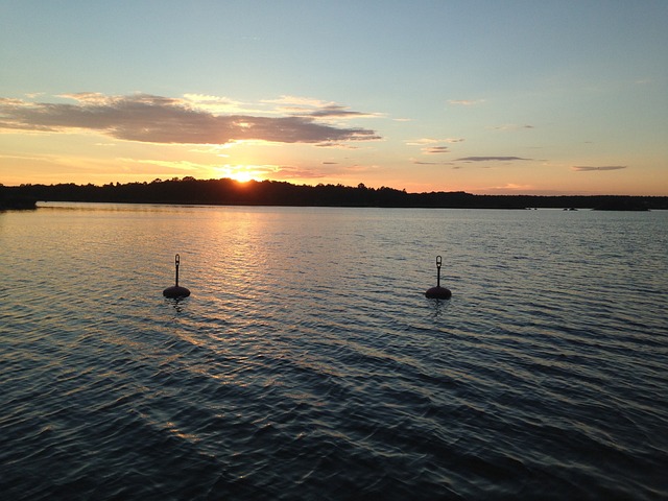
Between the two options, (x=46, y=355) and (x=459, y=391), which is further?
(x=46, y=355)

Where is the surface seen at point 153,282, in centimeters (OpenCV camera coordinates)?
(-1695, 300, 4109)

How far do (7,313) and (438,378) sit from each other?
26.7 m

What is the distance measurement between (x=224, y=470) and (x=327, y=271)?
37736 millimetres

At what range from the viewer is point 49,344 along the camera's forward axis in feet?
71.7

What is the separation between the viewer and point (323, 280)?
144ft

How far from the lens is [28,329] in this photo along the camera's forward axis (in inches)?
956

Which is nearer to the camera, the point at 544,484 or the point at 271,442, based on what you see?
the point at 544,484

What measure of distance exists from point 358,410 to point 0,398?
509 inches

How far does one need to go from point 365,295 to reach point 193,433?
23.6 metres

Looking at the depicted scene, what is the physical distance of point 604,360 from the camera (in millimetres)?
20641

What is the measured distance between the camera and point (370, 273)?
47.9 meters

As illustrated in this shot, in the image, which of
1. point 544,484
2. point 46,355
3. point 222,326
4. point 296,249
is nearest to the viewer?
point 544,484

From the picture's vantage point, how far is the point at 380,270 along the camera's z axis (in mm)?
50156

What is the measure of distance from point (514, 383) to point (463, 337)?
6.65 meters

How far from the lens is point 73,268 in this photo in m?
46.4

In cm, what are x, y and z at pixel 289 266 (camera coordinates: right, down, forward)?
(-544, 198, 5350)

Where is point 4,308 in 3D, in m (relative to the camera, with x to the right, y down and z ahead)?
(-21.78, 3.83, 28.86)

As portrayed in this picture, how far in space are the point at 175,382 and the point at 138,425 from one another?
11.8ft

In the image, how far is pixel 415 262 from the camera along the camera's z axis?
57.7 metres

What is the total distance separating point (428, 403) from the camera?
53.0 feet

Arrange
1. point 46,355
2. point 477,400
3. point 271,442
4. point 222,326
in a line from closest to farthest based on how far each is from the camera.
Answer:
point 271,442 < point 477,400 < point 46,355 < point 222,326

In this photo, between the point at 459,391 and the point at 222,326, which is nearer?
the point at 459,391
